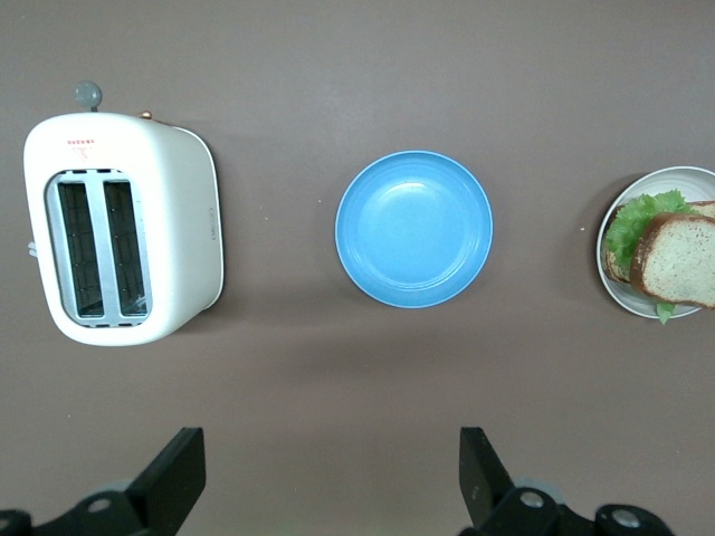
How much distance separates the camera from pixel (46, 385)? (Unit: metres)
0.598 metres, roughly.
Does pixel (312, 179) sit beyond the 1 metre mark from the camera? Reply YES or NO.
NO
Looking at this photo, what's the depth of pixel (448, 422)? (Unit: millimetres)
Maybe 620 millimetres.
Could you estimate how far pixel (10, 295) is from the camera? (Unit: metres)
Somewhere near 0.573 metres.
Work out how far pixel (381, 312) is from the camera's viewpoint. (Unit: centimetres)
Around 58.8 centimetres.
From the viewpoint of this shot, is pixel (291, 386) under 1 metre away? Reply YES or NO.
YES
